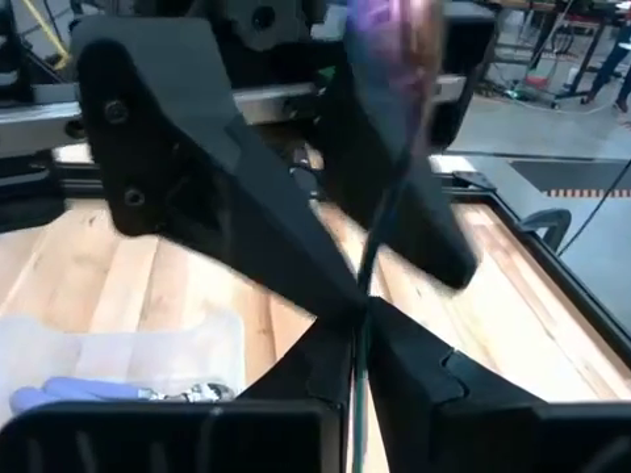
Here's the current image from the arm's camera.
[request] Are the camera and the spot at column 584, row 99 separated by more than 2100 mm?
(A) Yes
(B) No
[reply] (A)
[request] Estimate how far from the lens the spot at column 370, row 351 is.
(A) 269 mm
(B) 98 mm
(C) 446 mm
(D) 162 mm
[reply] (B)
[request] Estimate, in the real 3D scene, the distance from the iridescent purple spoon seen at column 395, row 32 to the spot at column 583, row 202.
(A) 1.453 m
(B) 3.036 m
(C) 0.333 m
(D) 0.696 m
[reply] (B)
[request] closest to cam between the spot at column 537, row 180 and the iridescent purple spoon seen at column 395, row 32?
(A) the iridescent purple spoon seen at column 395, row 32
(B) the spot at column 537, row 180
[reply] (A)
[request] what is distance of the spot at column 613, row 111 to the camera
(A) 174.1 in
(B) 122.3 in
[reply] (A)
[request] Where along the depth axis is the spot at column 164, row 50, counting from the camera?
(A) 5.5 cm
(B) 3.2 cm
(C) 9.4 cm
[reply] (C)
